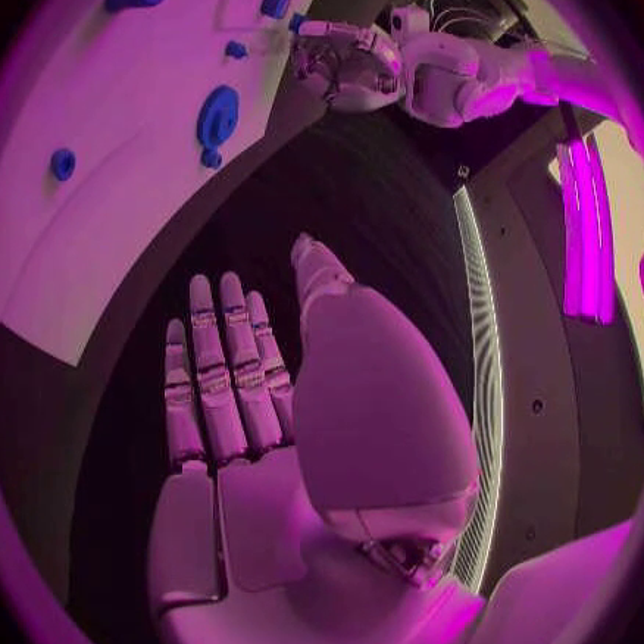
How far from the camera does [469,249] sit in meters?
1.60

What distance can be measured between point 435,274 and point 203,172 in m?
1.39

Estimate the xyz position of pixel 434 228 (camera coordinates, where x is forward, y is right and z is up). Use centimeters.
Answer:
(146.0, 95.3, 63.6)

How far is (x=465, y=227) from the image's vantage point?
1770mm

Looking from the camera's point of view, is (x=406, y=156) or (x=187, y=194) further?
(x=406, y=156)

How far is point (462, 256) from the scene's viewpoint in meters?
1.62

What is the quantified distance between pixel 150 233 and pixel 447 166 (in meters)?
3.11

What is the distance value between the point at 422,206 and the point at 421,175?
58.8 cm

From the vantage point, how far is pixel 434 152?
6.819 ft

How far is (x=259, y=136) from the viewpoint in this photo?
0.28m

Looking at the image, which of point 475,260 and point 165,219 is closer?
point 165,219

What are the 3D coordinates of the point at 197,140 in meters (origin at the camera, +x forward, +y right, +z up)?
(0.155, -0.133, 0.159)

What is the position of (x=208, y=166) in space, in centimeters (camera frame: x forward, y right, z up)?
(18.9, -13.7, 15.2)

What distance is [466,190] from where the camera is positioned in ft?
6.39

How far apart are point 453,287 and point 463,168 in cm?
175.1

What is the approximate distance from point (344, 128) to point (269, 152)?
1.34 m

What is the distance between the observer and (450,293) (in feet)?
4.12

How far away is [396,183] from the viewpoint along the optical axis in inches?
54.13

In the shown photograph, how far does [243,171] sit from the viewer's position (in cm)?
33.8

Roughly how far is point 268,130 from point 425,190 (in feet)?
6.30
